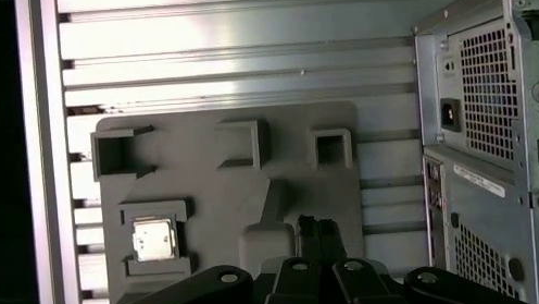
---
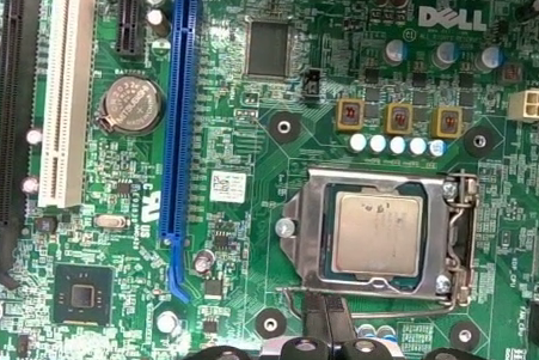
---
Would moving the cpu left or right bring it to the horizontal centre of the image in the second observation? left
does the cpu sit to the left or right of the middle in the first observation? left
